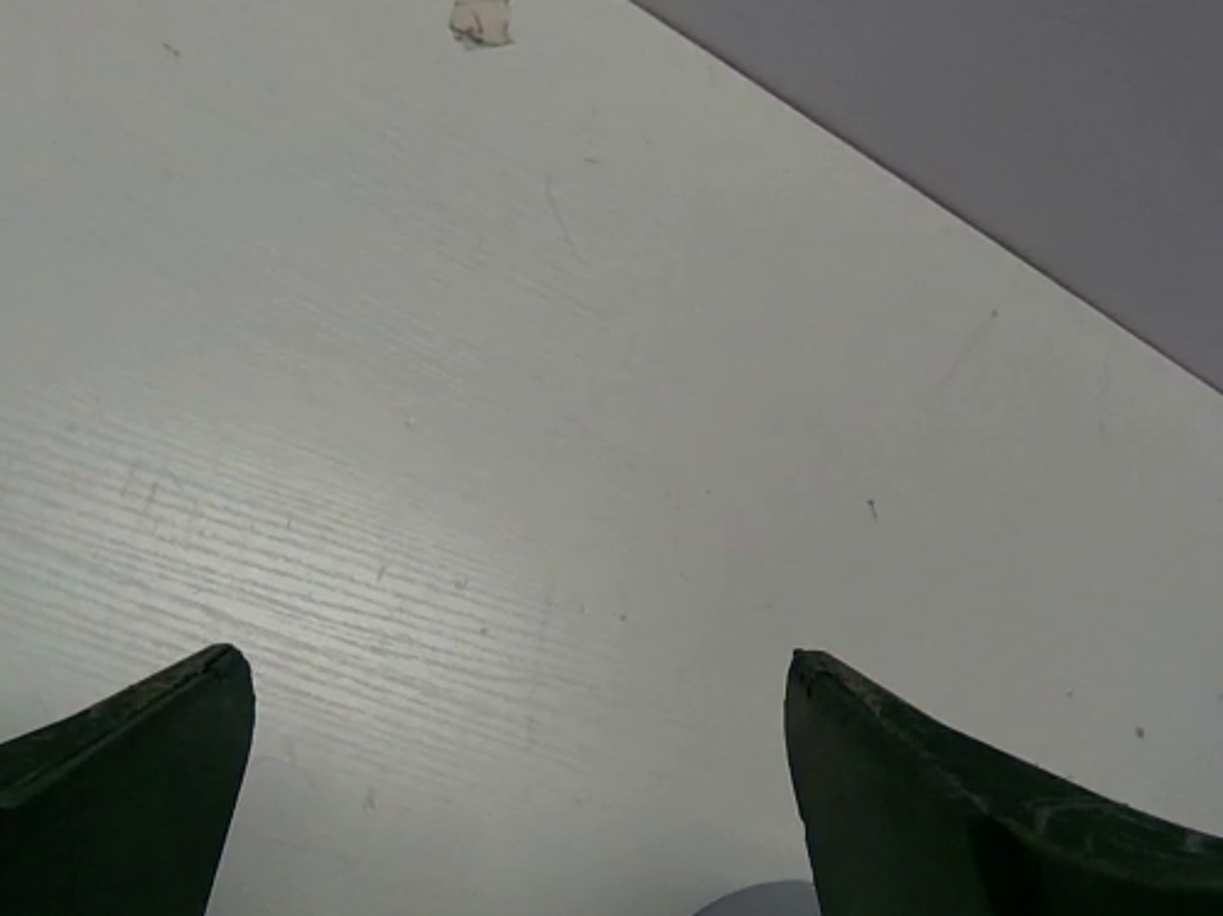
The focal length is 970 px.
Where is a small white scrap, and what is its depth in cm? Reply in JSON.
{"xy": [477, 23], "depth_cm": 38.3}
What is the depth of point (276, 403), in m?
0.332
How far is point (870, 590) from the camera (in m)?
0.433
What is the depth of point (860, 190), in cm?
46.0
